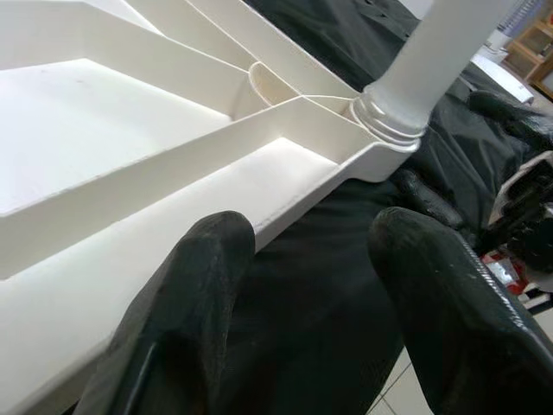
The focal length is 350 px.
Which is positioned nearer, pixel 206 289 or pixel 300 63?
pixel 206 289

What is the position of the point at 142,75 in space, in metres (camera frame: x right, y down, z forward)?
(-0.084, -0.079, 0.212)

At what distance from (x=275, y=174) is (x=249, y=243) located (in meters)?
0.124

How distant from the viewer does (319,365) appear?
0.508ft

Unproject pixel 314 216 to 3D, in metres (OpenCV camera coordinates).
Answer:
(0.020, 0.006, 0.206)

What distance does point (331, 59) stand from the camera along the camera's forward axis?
33.8 centimetres

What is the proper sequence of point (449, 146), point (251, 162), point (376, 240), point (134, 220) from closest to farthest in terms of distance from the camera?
point (376, 240) < point (134, 220) < point (251, 162) < point (449, 146)

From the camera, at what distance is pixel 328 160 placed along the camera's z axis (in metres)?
0.238

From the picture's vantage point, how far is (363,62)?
373 millimetres

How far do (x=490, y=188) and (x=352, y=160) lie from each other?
0.695 ft

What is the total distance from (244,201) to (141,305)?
0.130 meters

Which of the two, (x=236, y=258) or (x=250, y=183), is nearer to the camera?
(x=236, y=258)

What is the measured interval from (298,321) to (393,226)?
84mm

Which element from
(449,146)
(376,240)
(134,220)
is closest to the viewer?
(376,240)

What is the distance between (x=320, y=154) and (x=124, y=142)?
0.421 ft

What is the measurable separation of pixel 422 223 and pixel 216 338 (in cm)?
5.2

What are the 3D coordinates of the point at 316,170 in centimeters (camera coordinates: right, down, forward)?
(2.4, -2.4, 23.3)

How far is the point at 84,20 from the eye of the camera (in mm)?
189

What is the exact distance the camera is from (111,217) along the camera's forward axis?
0.465ft

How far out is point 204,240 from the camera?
74 mm

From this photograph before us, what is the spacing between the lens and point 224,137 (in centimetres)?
19.0

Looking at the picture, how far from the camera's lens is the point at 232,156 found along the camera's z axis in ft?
0.662

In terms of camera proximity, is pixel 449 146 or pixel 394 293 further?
pixel 449 146
